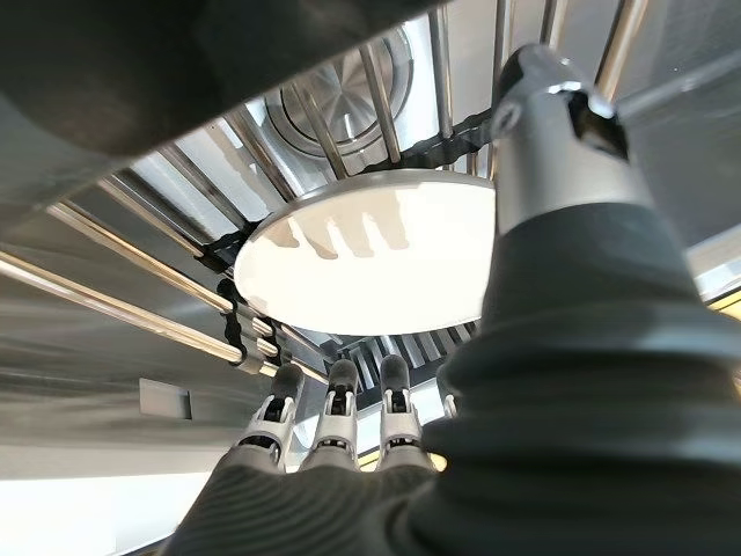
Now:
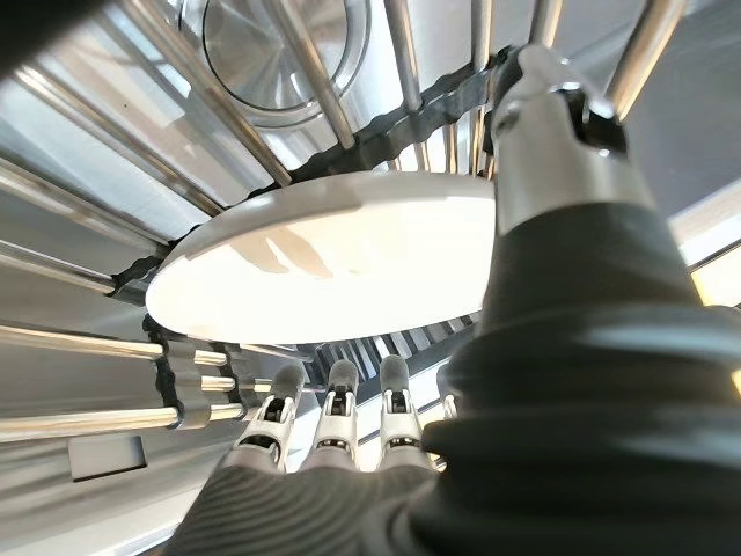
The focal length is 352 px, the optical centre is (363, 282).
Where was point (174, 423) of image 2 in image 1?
[237, 361]
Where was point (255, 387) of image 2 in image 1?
[291, 363]
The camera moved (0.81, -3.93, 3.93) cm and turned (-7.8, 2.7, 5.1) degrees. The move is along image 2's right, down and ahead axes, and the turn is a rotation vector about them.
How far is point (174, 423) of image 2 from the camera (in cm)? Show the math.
Match in image 1: (237, 361)
Lens distortion: small
Without the rotation = (237, 361) rotated by (7.8, -2.7, -5.1) degrees = (227, 324)
Disparity in y = 324 - 423 = -99 px
Pixels from centre = 324 - 282 = 42 px
Depth = (focal length * move down - pixels from centre * move ahead) / disparity = (352 * (-3.93) - 42 * 3.93) / (-99) = (-1383.36 - 165.06) / (-99) = -1548.42 / (-99) = 15.6 cm
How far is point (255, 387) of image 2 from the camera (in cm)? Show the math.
Match in image 1: (291, 363)
Lens distortion: small
Without the rotation = (291, 363) rotated by (7.8, -2.7, -5.1) degrees = (281, 321)
Disparity in y = 321 - 387 = -66 px
Pixels from centre = 321 - 282 = 39 px
Depth = (focal length * move down - pixels from centre * move ahead) / disparity = (352 * (-3.93) - 39 * 3.93) / (-66) = (-1383.36 - 153.27) / (-66) = -1536.63 / (-66) = 23.3 cm
